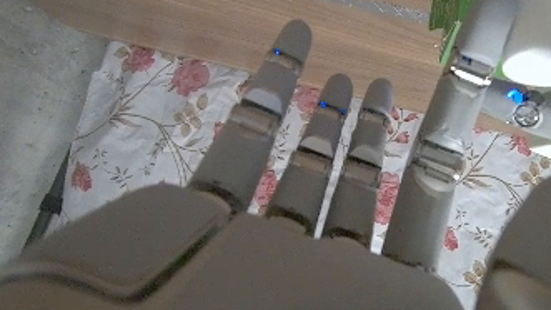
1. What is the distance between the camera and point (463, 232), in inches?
Approx. 21.3 inches
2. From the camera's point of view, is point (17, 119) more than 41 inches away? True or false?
False
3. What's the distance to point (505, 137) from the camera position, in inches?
Approx. 21.5 inches
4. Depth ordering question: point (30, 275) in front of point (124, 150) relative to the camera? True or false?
True
